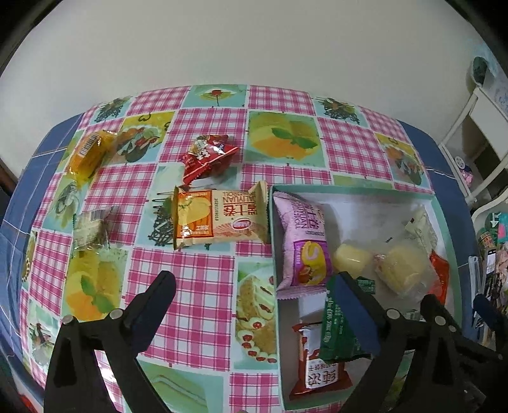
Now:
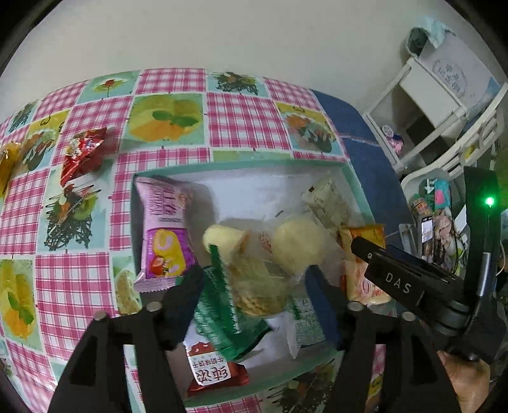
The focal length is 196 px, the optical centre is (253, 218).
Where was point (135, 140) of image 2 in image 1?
[258, 153]
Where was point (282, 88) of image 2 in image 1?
[376, 119]
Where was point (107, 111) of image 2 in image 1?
[221, 120]
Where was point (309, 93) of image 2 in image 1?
[397, 124]
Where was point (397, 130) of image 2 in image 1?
[467, 161]
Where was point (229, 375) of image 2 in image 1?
[335, 379]
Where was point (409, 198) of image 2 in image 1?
[477, 231]
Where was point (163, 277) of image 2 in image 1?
[303, 285]
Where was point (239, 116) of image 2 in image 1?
[349, 144]
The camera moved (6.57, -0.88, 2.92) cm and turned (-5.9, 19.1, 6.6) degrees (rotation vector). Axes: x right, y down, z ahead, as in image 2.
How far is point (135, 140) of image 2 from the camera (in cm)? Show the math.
Match in image 1: (258, 153)
Lens distortion: too large to triangulate
Depth ≈ 20.3 cm
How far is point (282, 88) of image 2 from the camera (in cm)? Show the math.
Match in image 1: (376, 119)
Lens distortion: too large to triangulate
Depth ≈ 33.6 cm
